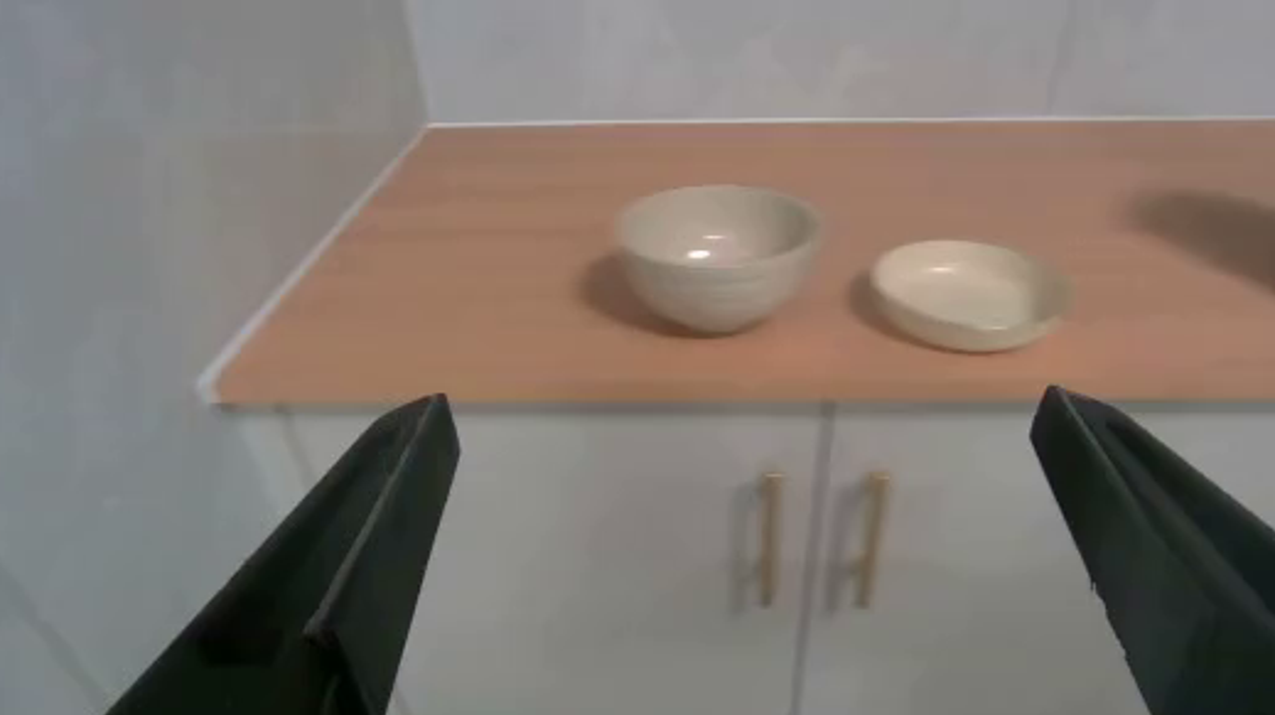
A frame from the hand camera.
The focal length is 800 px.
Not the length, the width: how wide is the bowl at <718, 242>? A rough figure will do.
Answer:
~12 centimeters
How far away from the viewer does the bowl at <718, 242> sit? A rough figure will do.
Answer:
~61 centimeters
